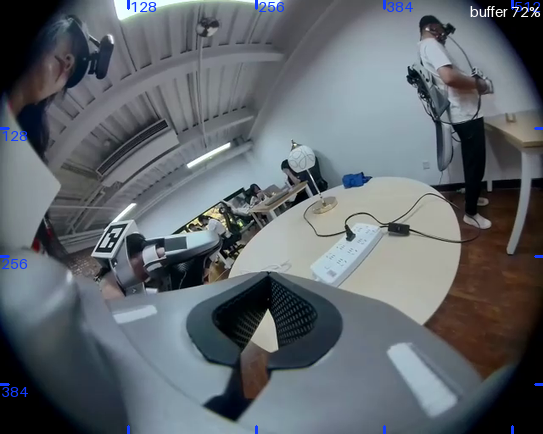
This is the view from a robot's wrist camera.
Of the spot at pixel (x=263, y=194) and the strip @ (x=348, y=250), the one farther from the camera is the spot at pixel (x=263, y=194).
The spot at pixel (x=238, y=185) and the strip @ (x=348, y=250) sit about 3.80 m from each other.
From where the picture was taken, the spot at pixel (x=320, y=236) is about 0.45 m away.
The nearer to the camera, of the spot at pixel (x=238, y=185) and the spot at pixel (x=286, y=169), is the spot at pixel (x=286, y=169).
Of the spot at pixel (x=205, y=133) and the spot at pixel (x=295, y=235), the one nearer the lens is the spot at pixel (x=295, y=235).
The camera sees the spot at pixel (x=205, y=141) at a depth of 2.37 m.
